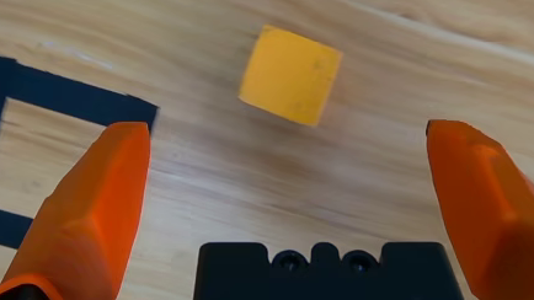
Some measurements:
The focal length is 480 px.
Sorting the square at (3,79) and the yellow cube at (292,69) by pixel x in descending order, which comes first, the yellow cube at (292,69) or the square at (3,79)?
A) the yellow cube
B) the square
A

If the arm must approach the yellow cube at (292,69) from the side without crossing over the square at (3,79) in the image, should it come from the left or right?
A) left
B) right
B

